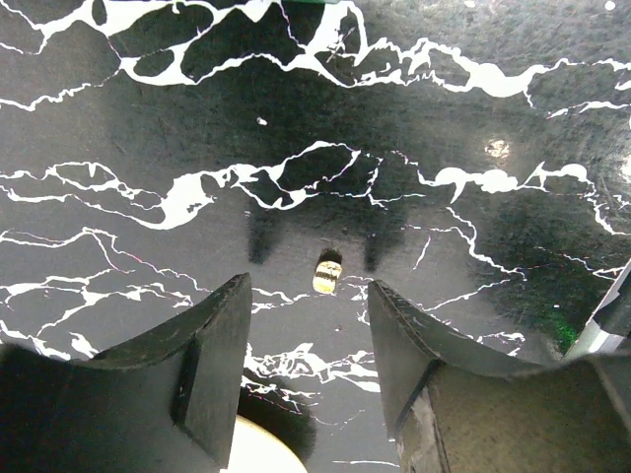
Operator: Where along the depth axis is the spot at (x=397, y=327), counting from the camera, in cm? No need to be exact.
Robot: Around 10 cm.
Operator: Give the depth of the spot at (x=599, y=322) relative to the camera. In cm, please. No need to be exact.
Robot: Around 17 cm.
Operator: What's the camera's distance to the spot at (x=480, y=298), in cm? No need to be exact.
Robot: Around 16 cm.
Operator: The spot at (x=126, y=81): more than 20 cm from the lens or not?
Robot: No.
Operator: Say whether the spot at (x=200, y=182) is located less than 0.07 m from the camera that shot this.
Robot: No.
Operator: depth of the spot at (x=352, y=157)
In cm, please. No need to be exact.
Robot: Around 13 cm.
